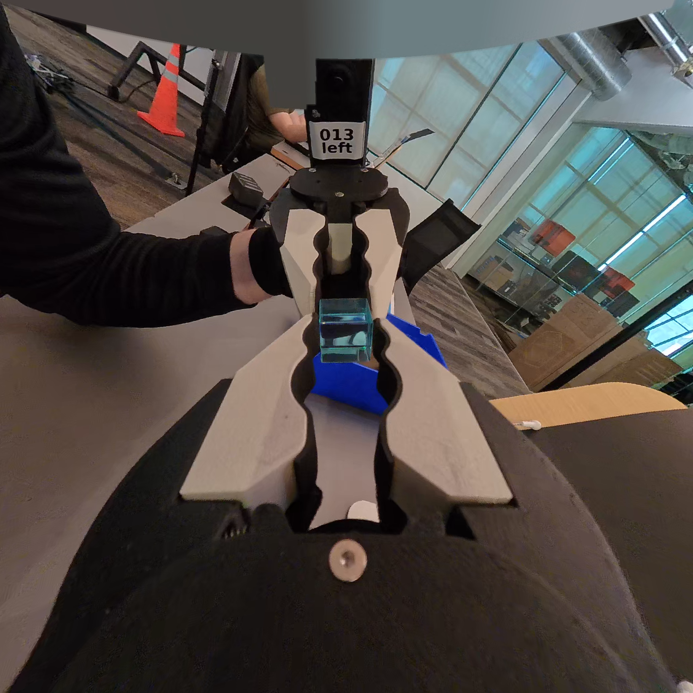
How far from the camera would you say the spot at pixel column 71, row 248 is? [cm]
30.6
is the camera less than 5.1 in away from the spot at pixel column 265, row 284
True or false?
false
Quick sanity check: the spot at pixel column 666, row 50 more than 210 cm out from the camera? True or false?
true
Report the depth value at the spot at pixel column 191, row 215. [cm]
75.2
